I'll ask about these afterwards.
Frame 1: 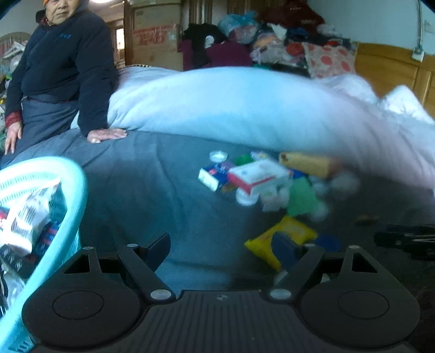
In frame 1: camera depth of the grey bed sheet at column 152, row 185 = 36.9cm
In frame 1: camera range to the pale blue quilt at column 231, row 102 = 49.8cm
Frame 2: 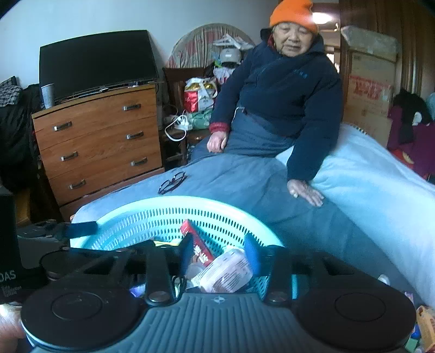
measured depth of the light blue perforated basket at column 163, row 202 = 40.9cm
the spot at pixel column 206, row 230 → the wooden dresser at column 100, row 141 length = 99.7cm
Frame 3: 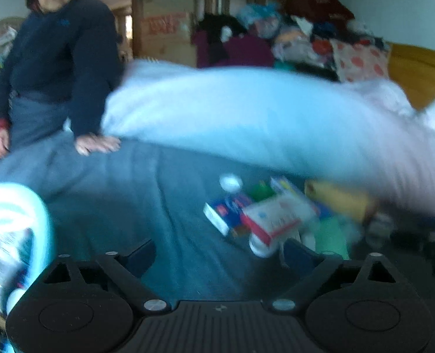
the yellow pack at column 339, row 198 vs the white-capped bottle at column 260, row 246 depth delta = 5.8cm
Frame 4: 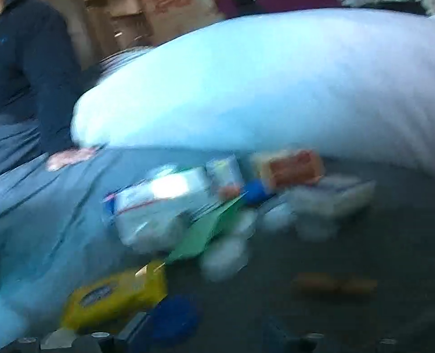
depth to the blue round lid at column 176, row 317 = 21.5cm
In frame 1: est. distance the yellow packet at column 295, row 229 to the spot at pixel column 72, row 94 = 86.9cm
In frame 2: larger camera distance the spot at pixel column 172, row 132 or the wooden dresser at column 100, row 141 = The spot at pixel column 172, row 132
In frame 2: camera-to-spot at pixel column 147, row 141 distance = 126.6cm
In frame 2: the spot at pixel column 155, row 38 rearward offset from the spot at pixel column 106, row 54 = 24.6cm
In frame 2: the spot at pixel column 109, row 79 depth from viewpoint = 105.6cm
